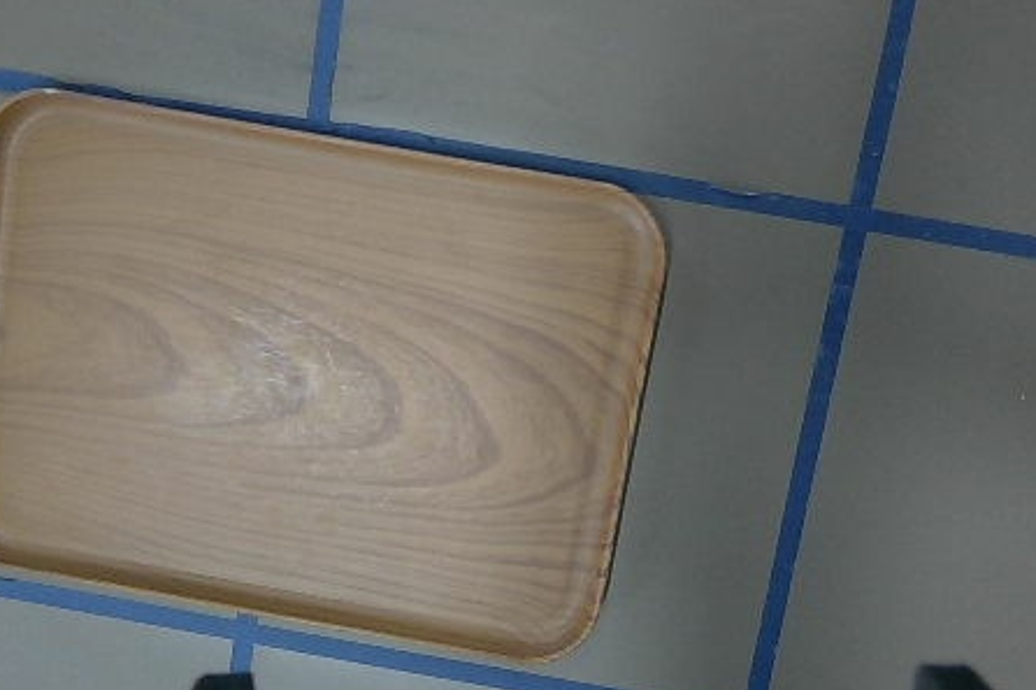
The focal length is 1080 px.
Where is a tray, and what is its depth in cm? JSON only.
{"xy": [289, 375], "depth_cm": 49.4}
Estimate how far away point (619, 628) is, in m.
0.504
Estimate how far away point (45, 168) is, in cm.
48.6
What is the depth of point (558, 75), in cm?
47.2
